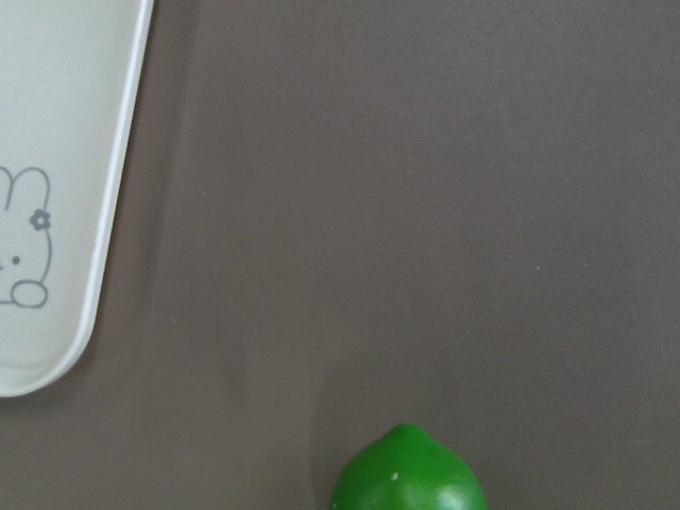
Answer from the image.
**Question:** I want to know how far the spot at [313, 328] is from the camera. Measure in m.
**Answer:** The camera is 0.197 m from the spot at [313, 328].

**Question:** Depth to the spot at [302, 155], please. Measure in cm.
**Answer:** It's about 20.9 cm away.

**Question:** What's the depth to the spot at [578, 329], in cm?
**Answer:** The spot at [578, 329] sits about 18.2 cm away.

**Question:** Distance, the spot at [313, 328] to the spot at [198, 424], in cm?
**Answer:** roughly 6.1 cm

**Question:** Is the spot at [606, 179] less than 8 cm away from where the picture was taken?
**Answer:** No

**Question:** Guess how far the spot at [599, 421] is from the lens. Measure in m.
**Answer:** It's roughly 0.177 m from the lens.

